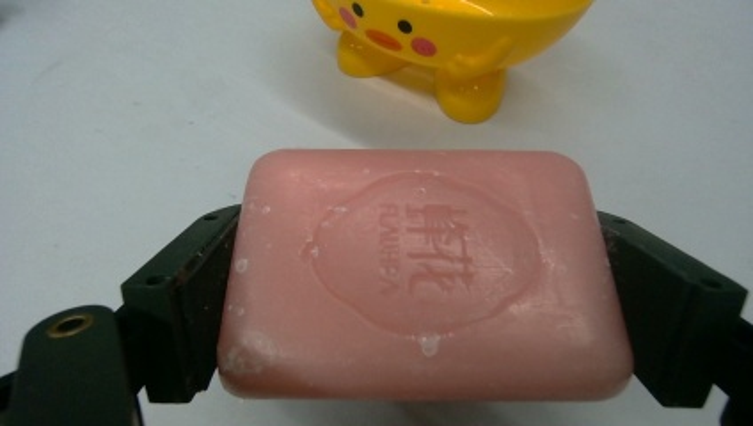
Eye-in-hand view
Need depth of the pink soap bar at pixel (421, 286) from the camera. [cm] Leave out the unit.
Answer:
7.1
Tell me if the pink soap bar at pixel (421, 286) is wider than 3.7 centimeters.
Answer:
Yes.
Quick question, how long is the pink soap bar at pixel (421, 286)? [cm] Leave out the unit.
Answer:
7.4
